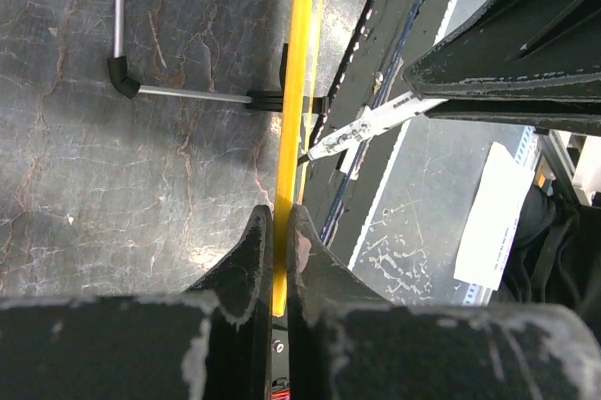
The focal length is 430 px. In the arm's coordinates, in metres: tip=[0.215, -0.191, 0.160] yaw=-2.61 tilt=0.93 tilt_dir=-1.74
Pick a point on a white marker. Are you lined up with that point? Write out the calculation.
White marker: at (405, 105)
Going straight down, the gripper lands at: (117, 149)
Error right in the image ≈ 0.052 m
Error up in the image ≈ 0.035 m
Image right, in the arm's axes = (cos(yaw), sin(yaw)) = (cos(-2.61), sin(-2.61)) = (-0.862, -0.507)
Image up, in the arm's axes = (-sin(yaw), cos(yaw)) = (0.507, -0.862)
Move = error right * image right + error up * image up = 0.052 * (-0.862, -0.507) + 0.035 * (0.507, -0.862) = (-0.027, -0.057) m
Target = tip + move = (0.215, -0.191) + (-0.027, -0.057) = (0.188, -0.248) m
Distance to move = sqrt((-0.027)^2 + (-0.057)^2) = 0.063 m
Lined up (within 0.02 m)? 0.063 >= 0.02, so no
